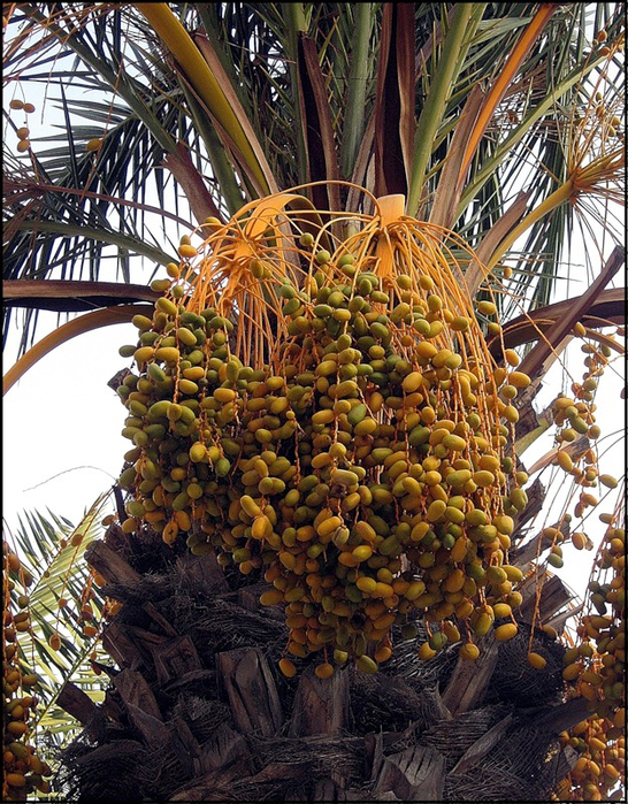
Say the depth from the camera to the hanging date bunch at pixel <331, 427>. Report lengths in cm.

about 168.7 cm

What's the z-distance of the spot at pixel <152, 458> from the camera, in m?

about 1.723 m

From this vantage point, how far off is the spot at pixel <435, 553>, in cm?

about 167.1 cm

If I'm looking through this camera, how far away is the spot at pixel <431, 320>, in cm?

about 174.9 cm

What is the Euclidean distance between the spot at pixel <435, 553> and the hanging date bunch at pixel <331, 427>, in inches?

about 7.5 in

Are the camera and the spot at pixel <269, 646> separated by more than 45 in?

yes

